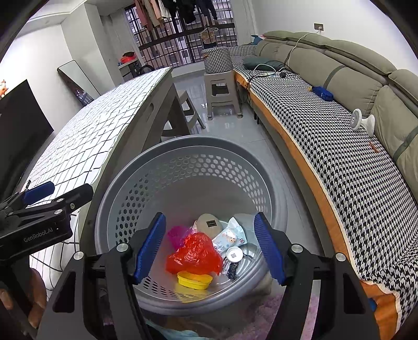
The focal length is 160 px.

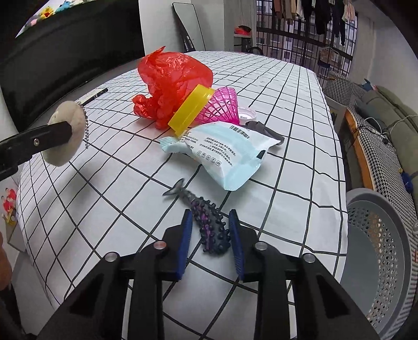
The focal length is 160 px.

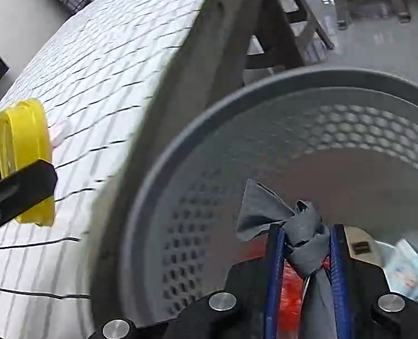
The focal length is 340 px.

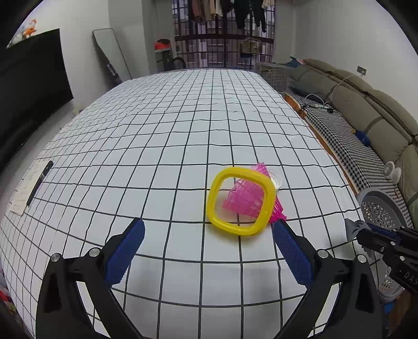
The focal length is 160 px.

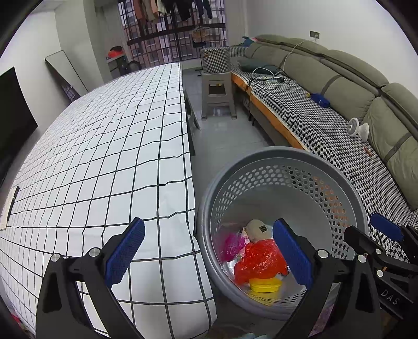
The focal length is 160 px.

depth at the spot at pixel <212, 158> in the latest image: 1261 millimetres.
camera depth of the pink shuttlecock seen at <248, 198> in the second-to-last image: 172 millimetres.
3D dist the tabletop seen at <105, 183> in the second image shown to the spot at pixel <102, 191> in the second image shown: 10 millimetres.
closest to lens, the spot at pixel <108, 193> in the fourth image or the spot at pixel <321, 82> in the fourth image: The spot at pixel <108, 193> in the fourth image.
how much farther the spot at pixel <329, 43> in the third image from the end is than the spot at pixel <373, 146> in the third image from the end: 1168 millimetres.
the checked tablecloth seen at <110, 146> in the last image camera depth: 271 millimetres.
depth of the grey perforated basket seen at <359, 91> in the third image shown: 246 millimetres.
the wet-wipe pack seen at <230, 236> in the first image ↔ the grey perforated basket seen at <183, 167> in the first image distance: 197 millimetres.
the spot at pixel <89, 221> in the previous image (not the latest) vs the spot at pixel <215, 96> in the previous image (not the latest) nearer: The spot at pixel <89, 221> in the previous image (not the latest).
